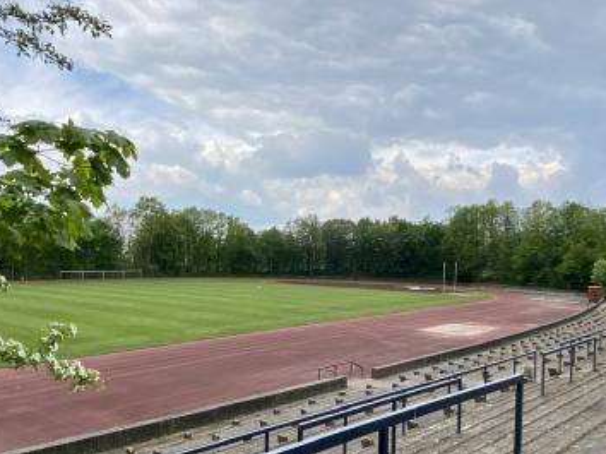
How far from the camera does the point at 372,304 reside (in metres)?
51.2

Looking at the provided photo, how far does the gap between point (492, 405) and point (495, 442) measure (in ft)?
11.2

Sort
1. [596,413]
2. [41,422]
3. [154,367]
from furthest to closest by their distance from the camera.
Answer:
1. [154,367]
2. [41,422]
3. [596,413]

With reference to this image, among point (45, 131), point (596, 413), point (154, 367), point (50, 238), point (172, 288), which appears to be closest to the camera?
point (45, 131)

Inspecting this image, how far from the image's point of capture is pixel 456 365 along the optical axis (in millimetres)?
20217

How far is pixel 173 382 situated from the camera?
64.7 feet

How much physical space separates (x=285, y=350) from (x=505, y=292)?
186 ft

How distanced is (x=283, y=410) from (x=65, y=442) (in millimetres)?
5551

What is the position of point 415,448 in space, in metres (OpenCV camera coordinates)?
(1.40, 2.76, 7.41)

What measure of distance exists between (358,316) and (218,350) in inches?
676

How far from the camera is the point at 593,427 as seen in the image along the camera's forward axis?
8.07 meters

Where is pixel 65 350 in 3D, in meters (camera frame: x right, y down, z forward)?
(-9.72, 5.09, 24.90)

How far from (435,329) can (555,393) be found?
24.6 m

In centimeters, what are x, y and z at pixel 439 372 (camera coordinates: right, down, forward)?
(432, 464, 1906)

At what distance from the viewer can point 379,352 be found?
27.2 metres

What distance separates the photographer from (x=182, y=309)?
4171cm

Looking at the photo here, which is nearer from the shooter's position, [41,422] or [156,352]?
[41,422]

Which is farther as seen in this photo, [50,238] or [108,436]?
[108,436]

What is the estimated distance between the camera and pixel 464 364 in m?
20.4

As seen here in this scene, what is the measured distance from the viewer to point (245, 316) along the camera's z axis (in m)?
38.9

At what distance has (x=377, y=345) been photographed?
1145 inches

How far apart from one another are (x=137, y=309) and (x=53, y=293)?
16.0 metres

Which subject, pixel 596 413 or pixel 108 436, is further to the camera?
pixel 108 436
